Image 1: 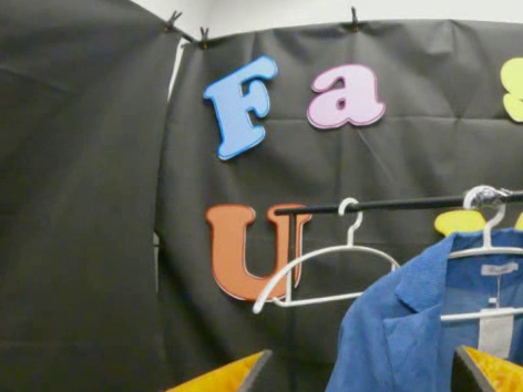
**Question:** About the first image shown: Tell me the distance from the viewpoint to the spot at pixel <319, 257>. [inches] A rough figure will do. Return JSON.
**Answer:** {"value_in": 33}

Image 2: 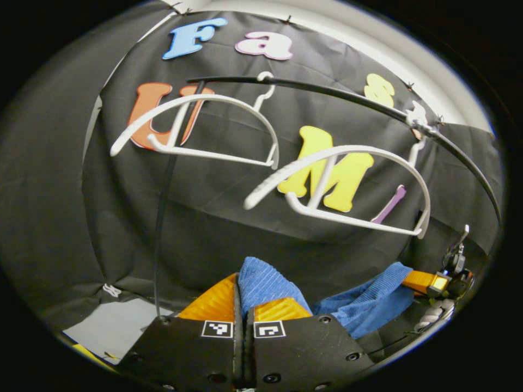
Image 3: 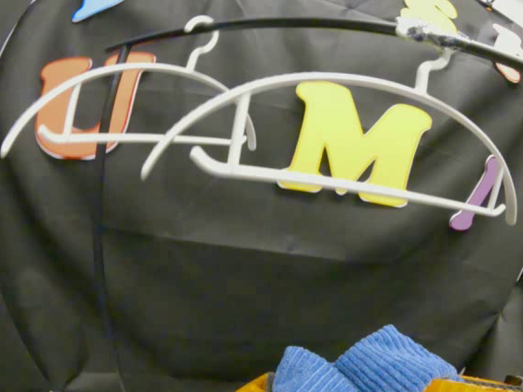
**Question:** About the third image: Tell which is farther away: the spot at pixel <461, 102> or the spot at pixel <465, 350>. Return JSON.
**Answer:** {"value": "spot at pixel <465, 350>"}

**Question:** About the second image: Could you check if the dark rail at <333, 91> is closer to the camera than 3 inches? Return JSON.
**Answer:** {"value": false}

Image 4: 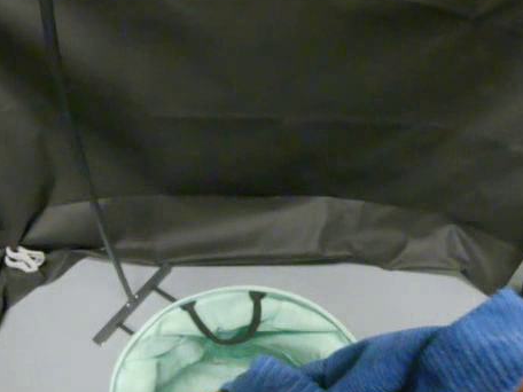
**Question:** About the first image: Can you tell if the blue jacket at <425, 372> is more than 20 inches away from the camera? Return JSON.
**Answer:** {"value": false}

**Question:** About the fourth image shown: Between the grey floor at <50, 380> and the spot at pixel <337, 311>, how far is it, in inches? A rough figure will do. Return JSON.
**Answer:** {"value_in": 31}

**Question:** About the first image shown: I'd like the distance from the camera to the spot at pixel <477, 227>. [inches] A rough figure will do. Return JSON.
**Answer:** {"value_in": 26}

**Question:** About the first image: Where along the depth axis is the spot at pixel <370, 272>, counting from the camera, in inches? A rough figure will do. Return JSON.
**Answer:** {"value_in": 31}

